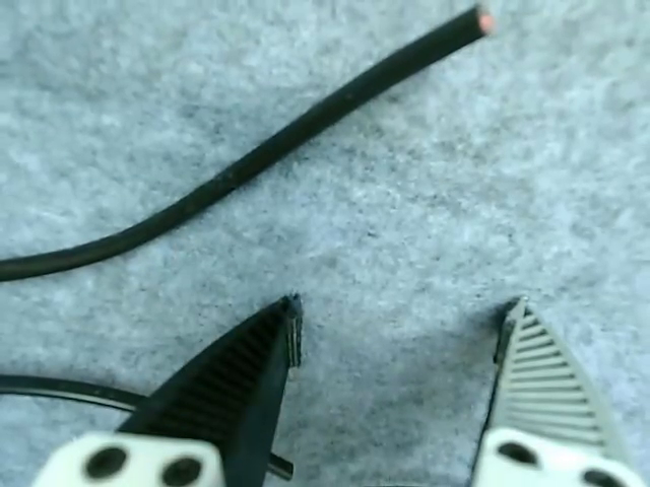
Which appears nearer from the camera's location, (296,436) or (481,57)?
(481,57)

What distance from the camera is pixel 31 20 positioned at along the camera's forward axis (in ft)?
0.279

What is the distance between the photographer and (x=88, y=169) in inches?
3.91

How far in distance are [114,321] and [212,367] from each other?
0.038 m

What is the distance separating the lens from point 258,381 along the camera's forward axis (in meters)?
0.097

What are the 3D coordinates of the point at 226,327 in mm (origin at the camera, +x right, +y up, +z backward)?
(-26, -21, -120)

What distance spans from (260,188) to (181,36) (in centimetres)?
3.3

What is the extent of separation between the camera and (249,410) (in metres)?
0.090

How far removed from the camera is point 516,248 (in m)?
0.106

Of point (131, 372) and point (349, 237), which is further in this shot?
point (131, 372)

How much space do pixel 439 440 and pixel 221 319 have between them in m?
0.076

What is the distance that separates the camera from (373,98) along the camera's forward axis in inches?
3.55

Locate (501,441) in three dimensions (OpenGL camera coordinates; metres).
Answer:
(0.029, -0.032, -0.075)

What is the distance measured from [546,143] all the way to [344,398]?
84 mm

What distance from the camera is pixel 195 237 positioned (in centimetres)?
10.7

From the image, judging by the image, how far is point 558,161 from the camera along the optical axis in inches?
3.76

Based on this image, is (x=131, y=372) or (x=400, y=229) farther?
(x=131, y=372)

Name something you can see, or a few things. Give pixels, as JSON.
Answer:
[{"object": "loose black cable", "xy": [275, 147]}]
